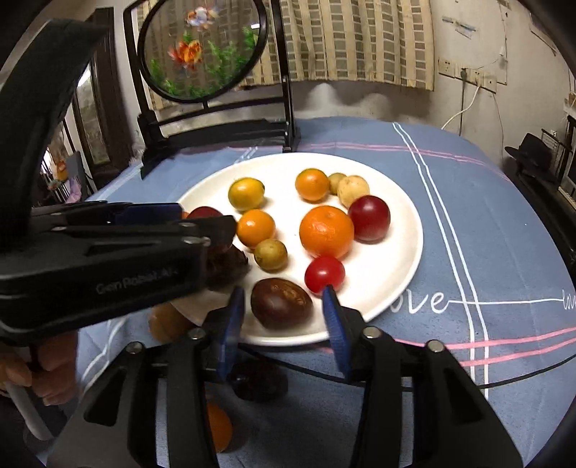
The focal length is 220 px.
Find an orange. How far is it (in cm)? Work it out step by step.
Pixel: (327, 229)
Edges: (299, 229), (353, 233)
Size in the image = sqrt((353 - 299)^2 + (233 - 229)^2) = 54 px
True size: about 4.4 cm
Distance from the camera = focal length * true size / size in the image = 220 * 4.4 / 54 = 17.9 cm
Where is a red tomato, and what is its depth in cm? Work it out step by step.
Pixel: (324, 270)
Edges: (304, 275), (345, 275)
Size in the image = 345 - 304 = 41 px
True size: about 2.9 cm
Distance from the camera = focal length * true size / size in the image = 220 * 2.9 / 41 = 15.6 cm
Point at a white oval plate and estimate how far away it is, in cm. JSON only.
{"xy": [381, 270], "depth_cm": 16.8}
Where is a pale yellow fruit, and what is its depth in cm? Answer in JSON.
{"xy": [352, 187], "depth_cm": 21.6}
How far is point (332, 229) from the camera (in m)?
0.167
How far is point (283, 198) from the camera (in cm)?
26.5
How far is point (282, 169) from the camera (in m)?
0.292
